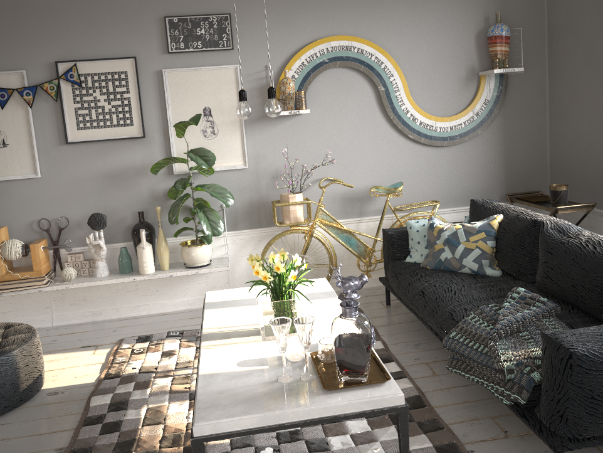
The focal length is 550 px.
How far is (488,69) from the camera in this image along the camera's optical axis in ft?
14.9

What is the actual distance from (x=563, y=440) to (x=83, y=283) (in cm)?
326

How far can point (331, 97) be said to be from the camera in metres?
4.39

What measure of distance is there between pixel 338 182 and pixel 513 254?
1.36 meters

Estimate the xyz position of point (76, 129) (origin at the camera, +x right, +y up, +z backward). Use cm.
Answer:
(-169, 73, -414)

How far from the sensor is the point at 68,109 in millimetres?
4108

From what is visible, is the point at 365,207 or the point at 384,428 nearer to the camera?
the point at 384,428

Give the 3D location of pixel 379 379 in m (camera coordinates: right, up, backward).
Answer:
(0.28, -0.55, -2.03)

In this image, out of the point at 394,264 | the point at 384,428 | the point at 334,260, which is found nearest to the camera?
the point at 384,428

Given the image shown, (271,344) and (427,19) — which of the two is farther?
(427,19)

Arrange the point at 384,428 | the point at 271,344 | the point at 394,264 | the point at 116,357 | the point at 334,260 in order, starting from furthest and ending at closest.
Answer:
1. the point at 334,260
2. the point at 394,264
3. the point at 116,357
4. the point at 384,428
5. the point at 271,344

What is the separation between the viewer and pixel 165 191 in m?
4.34

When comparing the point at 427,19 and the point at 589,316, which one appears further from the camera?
the point at 427,19

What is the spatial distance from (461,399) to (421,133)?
2.35 metres

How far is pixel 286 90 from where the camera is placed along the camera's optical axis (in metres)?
4.17

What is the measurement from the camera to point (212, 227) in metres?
4.11

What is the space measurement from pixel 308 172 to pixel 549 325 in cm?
223

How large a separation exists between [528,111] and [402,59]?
119 centimetres

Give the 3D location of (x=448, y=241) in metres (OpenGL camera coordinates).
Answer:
(0.94, -0.09, -3.54)

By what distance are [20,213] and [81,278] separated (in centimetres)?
69

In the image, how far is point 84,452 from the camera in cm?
261

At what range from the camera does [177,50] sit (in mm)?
4139

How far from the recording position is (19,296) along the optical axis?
4.33 meters
